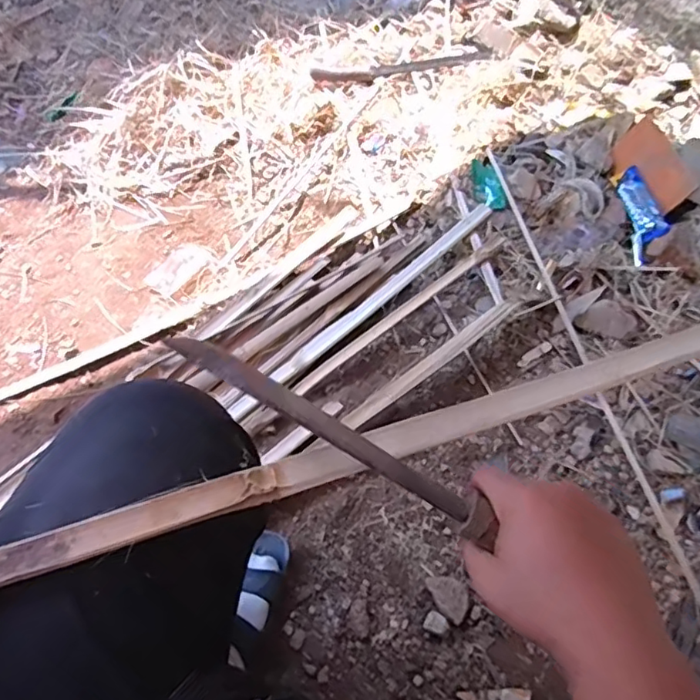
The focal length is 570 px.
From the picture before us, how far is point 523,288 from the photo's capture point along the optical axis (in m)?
0.986

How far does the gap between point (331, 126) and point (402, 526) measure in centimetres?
82.5

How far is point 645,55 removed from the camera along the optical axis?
1291mm

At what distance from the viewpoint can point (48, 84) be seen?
138.2 centimetres

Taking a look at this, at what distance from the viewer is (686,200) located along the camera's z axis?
3.226ft

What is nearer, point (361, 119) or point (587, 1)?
point (361, 119)

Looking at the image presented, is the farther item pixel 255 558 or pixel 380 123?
pixel 380 123

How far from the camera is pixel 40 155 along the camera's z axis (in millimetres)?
1240

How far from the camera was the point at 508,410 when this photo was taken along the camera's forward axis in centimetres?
38.9

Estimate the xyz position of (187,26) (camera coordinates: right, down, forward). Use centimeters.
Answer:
(-40.1, -79.8, 140.6)

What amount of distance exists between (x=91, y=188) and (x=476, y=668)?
1.100m

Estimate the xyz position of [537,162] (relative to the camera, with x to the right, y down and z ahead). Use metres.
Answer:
(0.356, -0.356, 1.080)

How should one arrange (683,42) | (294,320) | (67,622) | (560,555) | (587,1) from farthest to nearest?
(587,1)
(683,42)
(294,320)
(67,622)
(560,555)

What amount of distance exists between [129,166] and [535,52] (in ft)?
3.016

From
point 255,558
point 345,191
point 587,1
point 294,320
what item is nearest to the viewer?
point 255,558

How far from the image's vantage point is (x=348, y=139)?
46.71 inches

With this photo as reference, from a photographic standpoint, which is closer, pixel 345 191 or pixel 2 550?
pixel 2 550

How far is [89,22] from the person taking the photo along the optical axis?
1471mm

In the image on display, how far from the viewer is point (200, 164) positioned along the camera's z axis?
3.898 feet

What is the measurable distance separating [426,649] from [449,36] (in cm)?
124.6

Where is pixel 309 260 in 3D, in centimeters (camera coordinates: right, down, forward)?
(-7.3, -16.0, 102.2)

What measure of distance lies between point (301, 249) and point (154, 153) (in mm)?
425

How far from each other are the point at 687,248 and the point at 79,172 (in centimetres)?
117.0
